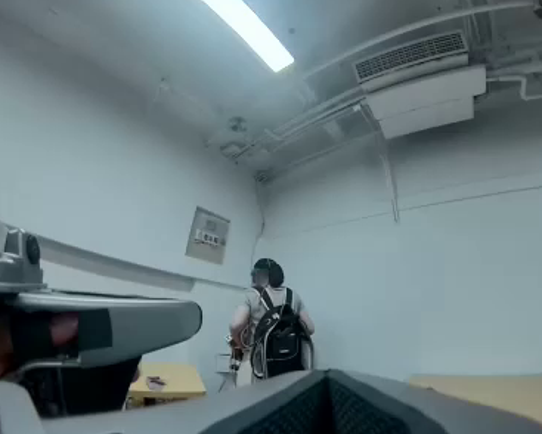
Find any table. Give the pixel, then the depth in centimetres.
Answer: (519, 403), 33.0 centimeters
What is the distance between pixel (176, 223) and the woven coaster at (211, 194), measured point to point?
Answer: Not in this picture
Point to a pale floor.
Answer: Pale floor not visible
